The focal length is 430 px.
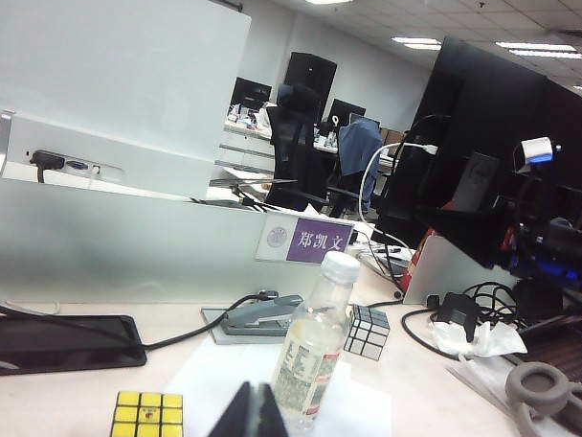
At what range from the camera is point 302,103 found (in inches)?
90.56

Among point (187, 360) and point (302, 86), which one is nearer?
point (187, 360)

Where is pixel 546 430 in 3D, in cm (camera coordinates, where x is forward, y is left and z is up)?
(62.1, -36.7, -30.5)

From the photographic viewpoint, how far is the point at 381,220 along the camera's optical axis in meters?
1.108

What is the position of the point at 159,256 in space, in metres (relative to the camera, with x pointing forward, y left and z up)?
(0.643, 0.193, -0.056)

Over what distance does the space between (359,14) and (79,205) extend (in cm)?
623.9

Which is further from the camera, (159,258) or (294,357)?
(159,258)

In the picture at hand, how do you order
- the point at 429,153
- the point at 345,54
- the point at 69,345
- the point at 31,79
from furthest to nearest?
the point at 345,54, the point at 429,153, the point at 31,79, the point at 69,345

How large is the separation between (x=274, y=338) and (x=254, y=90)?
17.197ft

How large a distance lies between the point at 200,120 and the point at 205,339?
356 mm

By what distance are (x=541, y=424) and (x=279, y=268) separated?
458 mm

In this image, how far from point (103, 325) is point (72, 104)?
338 mm

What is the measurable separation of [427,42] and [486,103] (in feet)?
19.114

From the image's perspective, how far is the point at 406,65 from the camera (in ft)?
20.794

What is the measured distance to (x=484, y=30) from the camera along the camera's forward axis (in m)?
5.310

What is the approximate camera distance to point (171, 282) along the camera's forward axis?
2.187 feet

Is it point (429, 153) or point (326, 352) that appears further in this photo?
point (429, 153)

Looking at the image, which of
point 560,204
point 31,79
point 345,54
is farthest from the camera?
point 345,54

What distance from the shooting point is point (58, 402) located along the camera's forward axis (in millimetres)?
434

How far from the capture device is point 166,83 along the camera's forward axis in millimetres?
694

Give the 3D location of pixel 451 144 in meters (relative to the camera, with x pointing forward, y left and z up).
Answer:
(1.050, -0.389, 0.180)

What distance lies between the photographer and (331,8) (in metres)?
5.944

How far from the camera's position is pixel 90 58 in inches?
25.74
